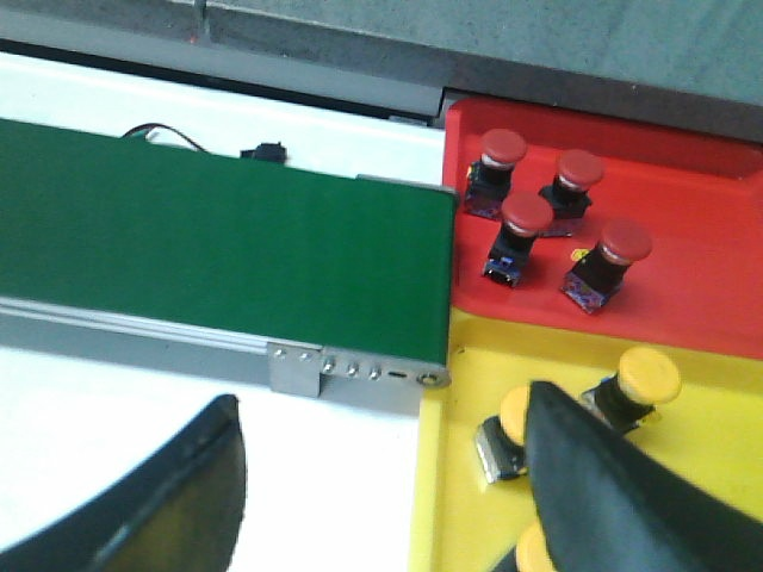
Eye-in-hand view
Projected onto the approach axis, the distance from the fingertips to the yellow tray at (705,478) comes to 22.9 cm.
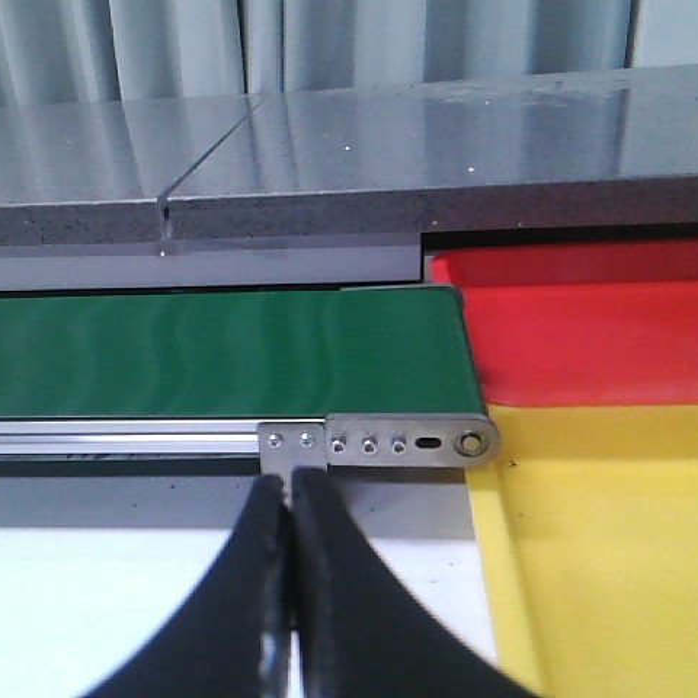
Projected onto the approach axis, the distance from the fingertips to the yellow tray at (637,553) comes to 18.3 cm.
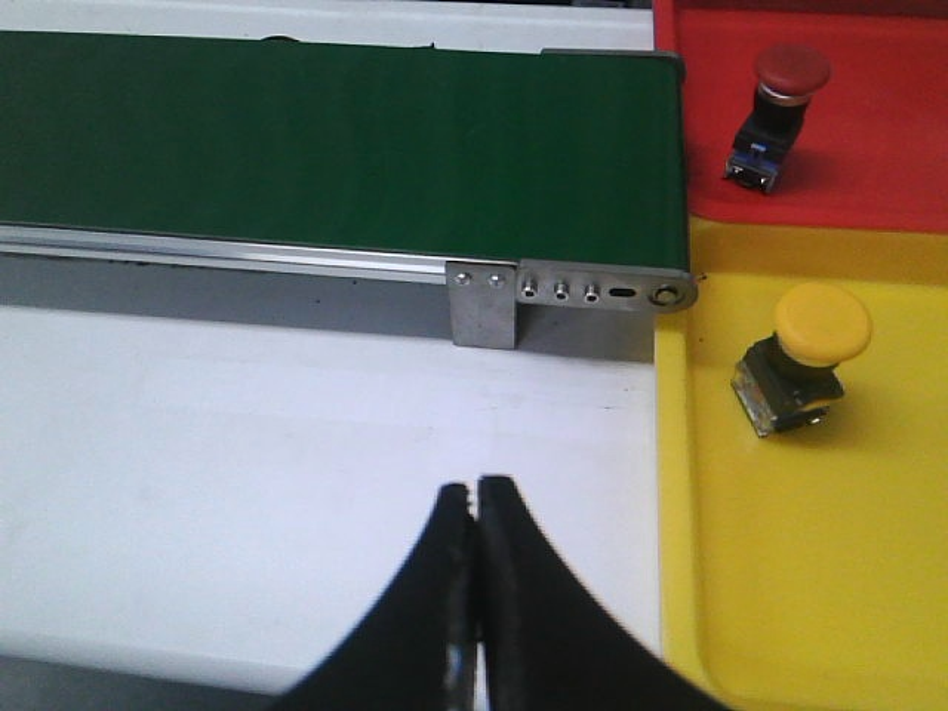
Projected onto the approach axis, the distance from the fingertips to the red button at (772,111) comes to 31.7 cm.
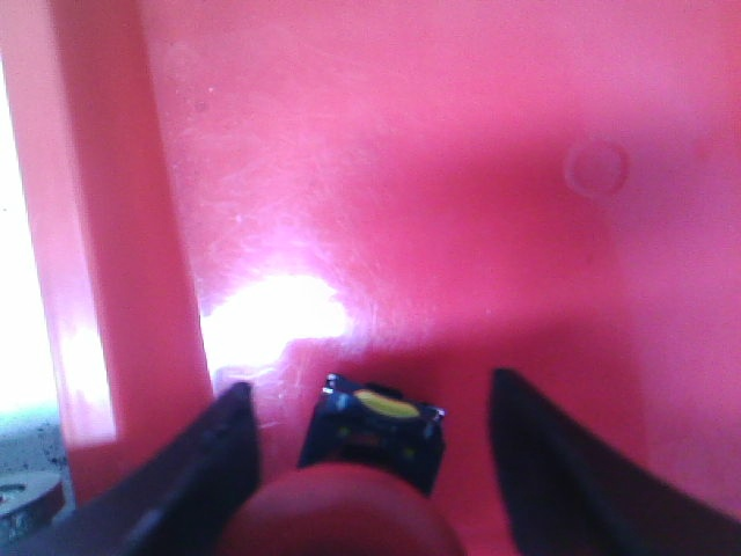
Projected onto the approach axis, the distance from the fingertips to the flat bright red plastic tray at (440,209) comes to 5.4 cm.
